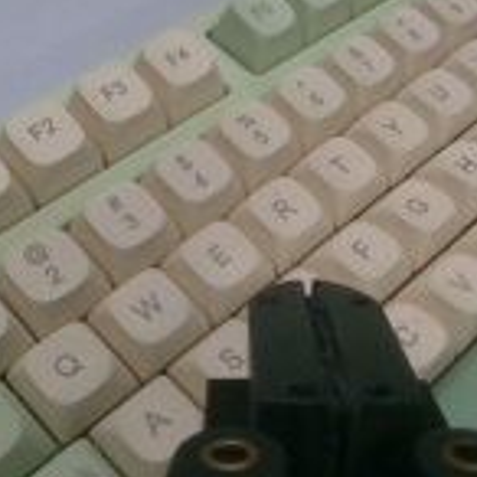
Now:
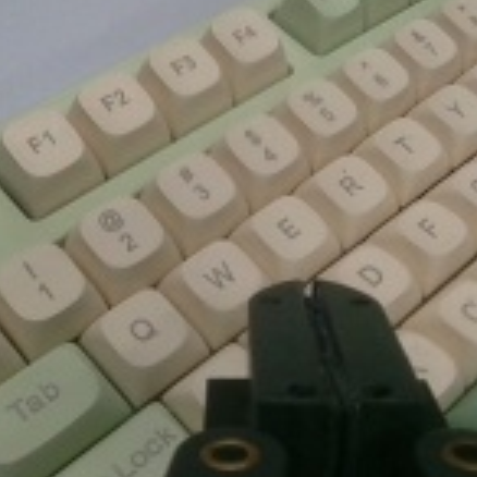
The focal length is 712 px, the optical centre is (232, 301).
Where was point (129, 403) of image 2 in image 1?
[54, 440]
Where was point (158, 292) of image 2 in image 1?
[86, 325]
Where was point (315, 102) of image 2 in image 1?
[248, 124]
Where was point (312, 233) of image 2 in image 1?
[243, 259]
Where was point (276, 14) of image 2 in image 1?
[213, 33]
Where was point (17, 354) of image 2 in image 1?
out of view
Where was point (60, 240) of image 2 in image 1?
out of view
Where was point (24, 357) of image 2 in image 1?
out of view
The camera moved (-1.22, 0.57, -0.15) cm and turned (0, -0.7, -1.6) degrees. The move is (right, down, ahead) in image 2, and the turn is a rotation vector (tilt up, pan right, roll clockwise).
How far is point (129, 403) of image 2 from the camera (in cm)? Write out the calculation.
Same point in image 1: (54, 440)
Lens distortion: small
Corrected for the turn = (54, 440) rotated by (0, 0.7, 1.6) degrees = (59, 435)
Disparity in x = 59 - 129 = -70 px
Pixels from centre = 59 - 232 = -173 px
Depth = (focal length · move right - pixels from centre · move ahead) / disparity = (712 · (-1.22) - (-173) · (-0.15)) / (-70) = (-868.64 - 25.95) / (-70) = -894.59 / (-70) = 12.8 cm
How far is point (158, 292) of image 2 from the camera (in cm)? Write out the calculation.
Same point in image 1: (86, 325)
Lens distortion: small
Corrected for the turn = (86, 325) rotated by (0, 0.7, 1.6) degrees = (94, 321)
Disparity in x = 94 - 158 = -64 px
Pixels from centre = 94 - 232 = -138 px
Depth = (focal length · move right - pixels from centre · move ahead) / disparity = (712 · (-1.22) - (-138) · (-0.15)) / (-64) = (-868.64 - 20.7) / (-64) = -889.34 / (-64) = 13.9 cm
